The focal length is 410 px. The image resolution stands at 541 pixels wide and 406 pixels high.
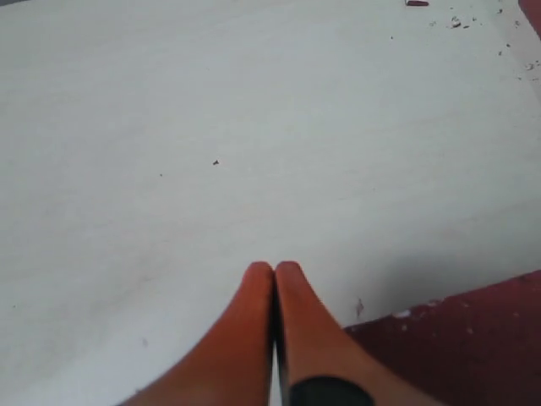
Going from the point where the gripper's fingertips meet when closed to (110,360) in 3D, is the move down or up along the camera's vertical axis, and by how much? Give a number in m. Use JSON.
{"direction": "down", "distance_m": 0.045}

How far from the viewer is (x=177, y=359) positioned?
181mm

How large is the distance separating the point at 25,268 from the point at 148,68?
12.9cm

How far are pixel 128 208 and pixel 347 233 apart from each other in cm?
11.1

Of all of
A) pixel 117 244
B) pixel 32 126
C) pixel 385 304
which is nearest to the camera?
pixel 385 304

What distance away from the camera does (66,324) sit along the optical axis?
19.2cm

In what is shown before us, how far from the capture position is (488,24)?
0.237 meters

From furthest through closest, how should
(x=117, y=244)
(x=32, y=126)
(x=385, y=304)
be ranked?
(x=32, y=126) > (x=117, y=244) > (x=385, y=304)

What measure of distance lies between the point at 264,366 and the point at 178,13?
250mm

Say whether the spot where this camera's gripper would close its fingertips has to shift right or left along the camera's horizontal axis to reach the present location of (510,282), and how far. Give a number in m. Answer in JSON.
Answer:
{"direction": "right", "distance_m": 0.077}

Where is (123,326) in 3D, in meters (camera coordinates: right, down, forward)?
(-0.065, 0.064, 0.189)

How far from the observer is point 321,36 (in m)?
0.249

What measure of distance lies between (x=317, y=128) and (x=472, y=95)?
0.269ft

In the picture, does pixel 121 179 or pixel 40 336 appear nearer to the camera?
pixel 40 336

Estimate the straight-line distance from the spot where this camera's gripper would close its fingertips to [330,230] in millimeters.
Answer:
83

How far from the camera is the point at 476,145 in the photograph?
0.677 feet

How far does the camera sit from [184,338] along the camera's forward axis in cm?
18.4

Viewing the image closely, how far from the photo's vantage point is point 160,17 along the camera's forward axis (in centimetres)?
26.9

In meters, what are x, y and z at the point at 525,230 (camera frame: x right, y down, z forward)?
(0.114, 0.021, 0.187)

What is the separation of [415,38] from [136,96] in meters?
0.164

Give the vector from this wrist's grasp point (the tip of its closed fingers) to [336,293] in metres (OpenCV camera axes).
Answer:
(0.029, 0.017, 0.066)

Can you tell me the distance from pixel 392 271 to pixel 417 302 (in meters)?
0.016

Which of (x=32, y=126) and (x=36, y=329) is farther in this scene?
(x=32, y=126)

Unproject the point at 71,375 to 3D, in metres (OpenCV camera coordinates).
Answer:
(-0.086, 0.083, 0.182)

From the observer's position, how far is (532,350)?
12.6 cm

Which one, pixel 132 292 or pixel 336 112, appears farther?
pixel 336 112

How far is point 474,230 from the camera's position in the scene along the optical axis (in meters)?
0.189
